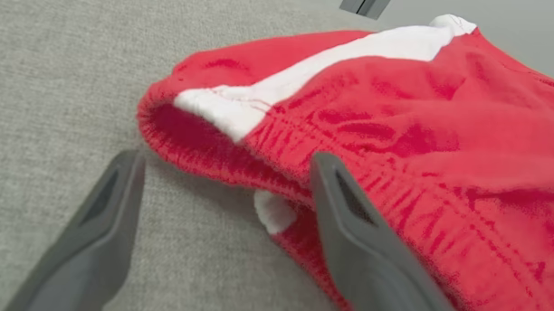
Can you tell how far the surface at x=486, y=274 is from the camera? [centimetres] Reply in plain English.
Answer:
Depth: 10.7 cm.
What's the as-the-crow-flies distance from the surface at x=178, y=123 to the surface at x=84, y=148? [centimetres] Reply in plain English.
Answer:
My estimate is 3.1 cm.
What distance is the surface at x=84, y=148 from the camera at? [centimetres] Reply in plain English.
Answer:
The depth is 13.6 cm.
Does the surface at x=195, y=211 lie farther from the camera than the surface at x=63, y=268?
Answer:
Yes.
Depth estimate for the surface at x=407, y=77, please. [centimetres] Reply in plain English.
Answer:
Its depth is about 15.4 cm.
